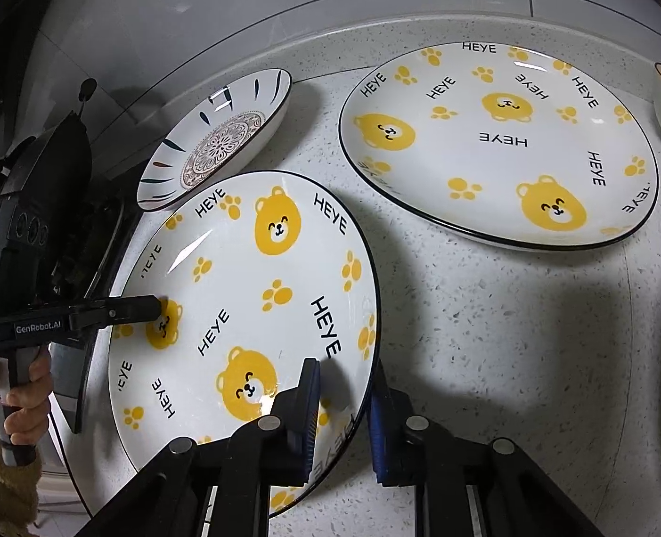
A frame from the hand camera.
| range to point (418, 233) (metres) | 0.142 |
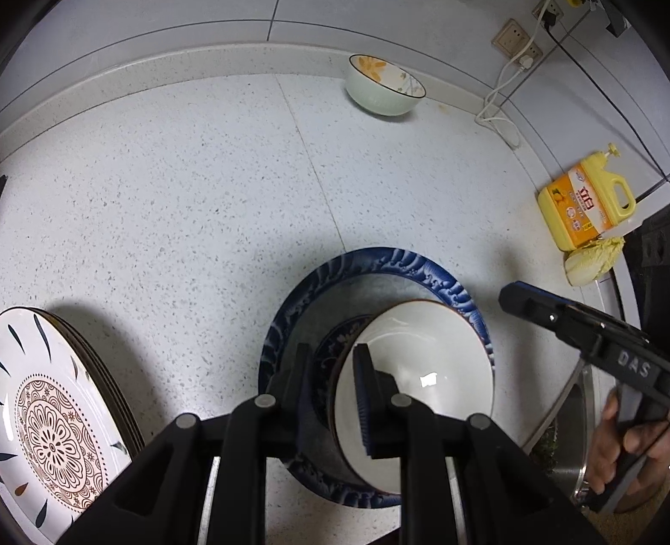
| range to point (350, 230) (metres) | 0.224 |
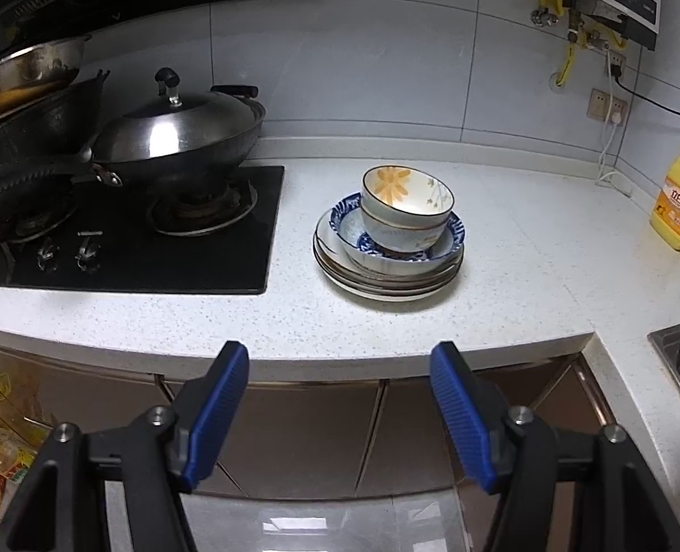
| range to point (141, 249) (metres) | 0.467 |
